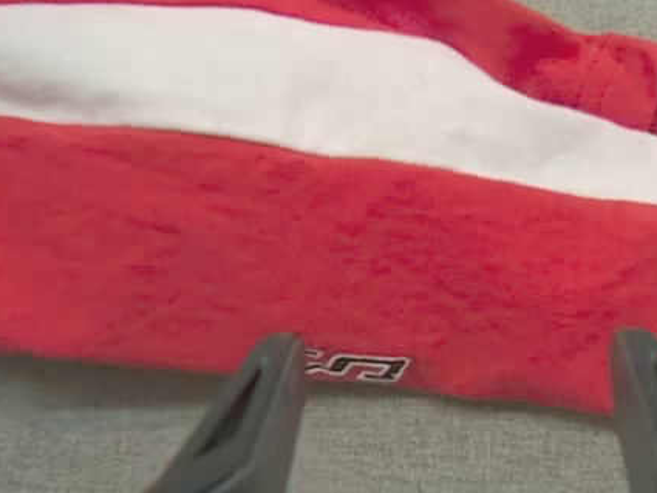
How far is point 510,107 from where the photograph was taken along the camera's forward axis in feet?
0.54

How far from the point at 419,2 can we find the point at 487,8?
1.6cm

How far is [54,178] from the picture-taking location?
0.17m

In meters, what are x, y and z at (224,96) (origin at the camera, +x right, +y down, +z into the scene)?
(-0.022, -0.032, 0.169)

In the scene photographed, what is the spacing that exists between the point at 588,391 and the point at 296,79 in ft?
0.30

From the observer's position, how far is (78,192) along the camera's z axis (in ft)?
0.56

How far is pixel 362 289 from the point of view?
0.16 m

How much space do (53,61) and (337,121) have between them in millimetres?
65

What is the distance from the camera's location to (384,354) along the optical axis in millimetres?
165

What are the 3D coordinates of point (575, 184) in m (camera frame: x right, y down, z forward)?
(0.052, -0.013, 0.156)

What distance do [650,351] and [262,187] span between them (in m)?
0.09

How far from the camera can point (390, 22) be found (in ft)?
0.59

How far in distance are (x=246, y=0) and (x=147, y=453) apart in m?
0.11

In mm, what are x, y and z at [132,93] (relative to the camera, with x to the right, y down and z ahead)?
(-41, -33, 172)

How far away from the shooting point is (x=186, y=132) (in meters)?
0.17

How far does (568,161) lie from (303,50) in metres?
0.06

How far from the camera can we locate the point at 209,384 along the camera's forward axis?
7.42 inches

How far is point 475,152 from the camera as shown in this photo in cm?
16.0
